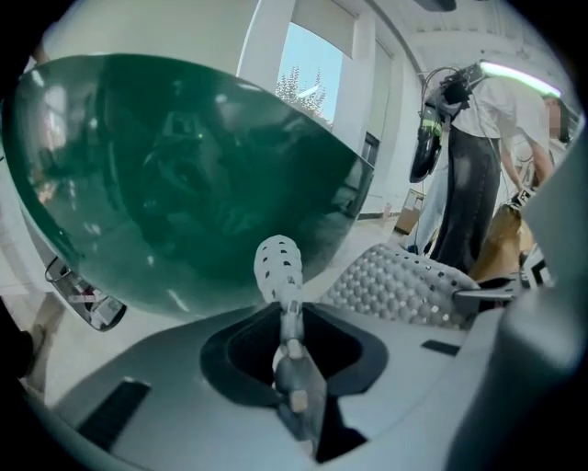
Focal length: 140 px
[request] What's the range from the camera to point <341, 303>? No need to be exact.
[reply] 31 centimetres
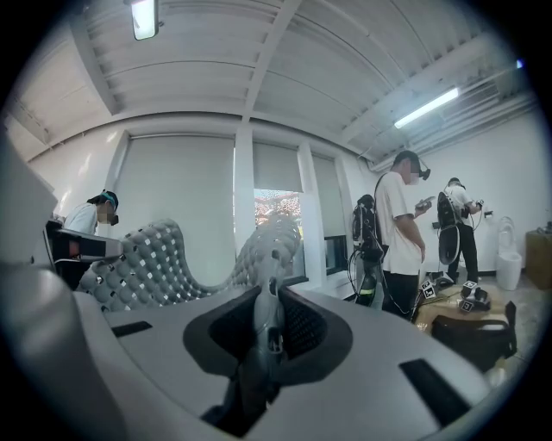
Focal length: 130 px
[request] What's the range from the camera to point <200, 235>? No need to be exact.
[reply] 126 centimetres
